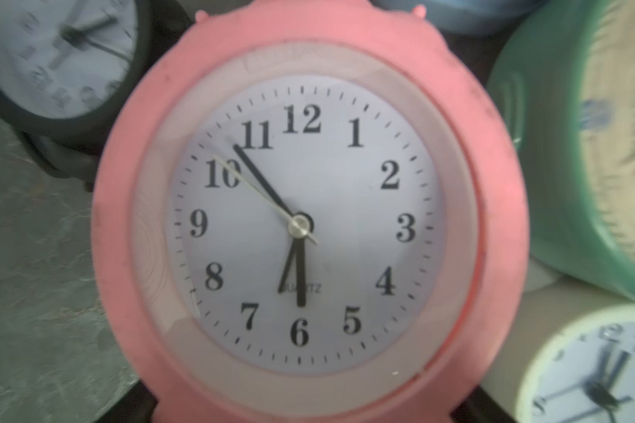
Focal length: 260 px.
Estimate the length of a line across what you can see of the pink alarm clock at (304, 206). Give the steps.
True size ≈ 11.1 cm
Endpoints: (92, 206), (526, 206)
Size in pixels = 526 - 92 = 434 px
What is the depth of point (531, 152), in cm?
8.6
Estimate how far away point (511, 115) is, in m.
0.090
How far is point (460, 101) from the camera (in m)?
0.066
